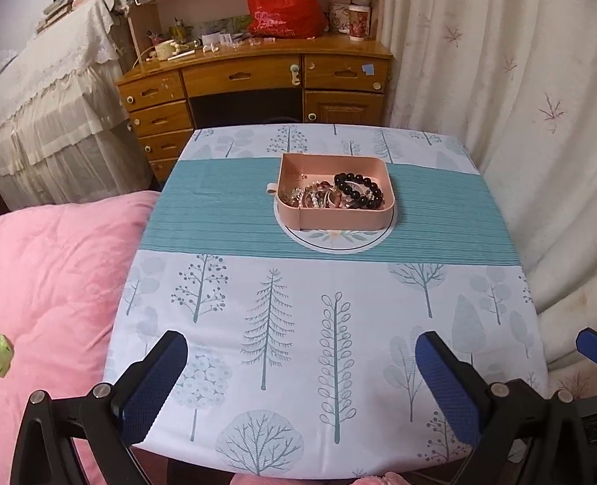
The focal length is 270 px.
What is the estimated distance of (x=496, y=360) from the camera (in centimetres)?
29.0

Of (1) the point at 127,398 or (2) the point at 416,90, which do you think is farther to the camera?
(2) the point at 416,90

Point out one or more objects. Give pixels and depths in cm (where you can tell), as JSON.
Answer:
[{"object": "red bag", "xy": [285, 5]}, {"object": "cream curtain", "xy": [551, 127]}, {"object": "dark beaded bracelet", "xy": [360, 189]}, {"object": "round white mat", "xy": [340, 239], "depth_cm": 42.1}, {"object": "pink quilt", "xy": [40, 281]}, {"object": "wooden desk", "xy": [261, 88], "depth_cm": 101.5}]

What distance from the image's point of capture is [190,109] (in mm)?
1086

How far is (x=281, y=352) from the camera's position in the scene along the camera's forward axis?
32.4cm

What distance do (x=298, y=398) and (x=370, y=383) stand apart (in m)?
0.090

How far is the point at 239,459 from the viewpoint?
0.794 ft

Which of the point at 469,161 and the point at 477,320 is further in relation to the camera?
the point at 469,161

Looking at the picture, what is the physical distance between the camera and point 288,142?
57.7 cm

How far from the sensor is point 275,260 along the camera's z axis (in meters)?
0.403

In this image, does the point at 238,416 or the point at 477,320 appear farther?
the point at 477,320

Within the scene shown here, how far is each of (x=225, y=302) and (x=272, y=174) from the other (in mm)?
268

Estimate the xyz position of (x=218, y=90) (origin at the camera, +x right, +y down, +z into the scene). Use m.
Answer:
(-0.350, -0.661, 1.017)

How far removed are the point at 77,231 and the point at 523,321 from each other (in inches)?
43.70

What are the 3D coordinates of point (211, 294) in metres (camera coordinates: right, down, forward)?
(-0.125, 0.074, 0.373)

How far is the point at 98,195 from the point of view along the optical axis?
1326mm

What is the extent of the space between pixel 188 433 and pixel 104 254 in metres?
0.539

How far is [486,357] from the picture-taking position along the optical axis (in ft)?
0.969
